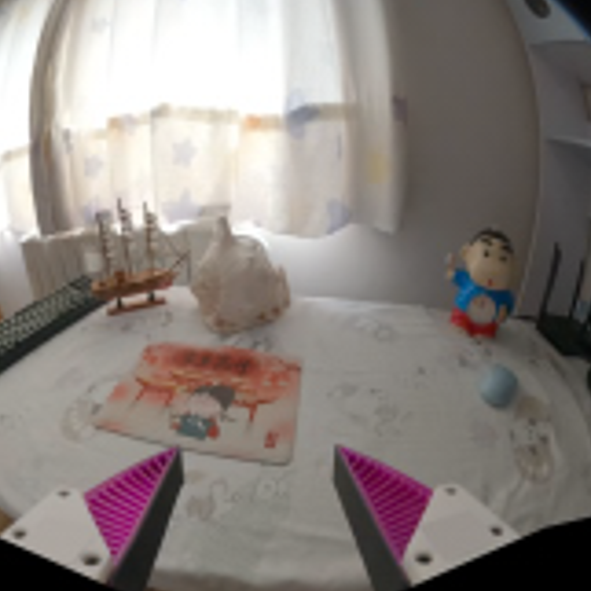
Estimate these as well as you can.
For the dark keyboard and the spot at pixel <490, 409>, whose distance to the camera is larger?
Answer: dark keyboard
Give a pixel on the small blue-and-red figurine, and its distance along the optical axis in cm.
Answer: <490, 280>, 52 cm
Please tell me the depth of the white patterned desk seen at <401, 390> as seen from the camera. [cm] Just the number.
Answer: 44
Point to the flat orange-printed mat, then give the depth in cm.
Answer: <203, 390>, 42 cm
